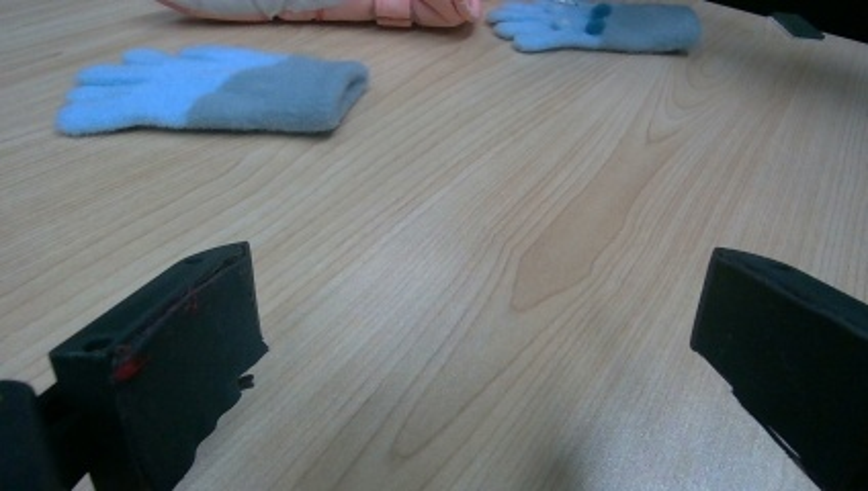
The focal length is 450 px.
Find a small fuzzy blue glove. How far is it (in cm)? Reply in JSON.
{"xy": [211, 86], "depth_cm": 20.5}
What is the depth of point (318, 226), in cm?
16.5
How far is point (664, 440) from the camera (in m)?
0.119
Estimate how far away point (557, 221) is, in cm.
17.5
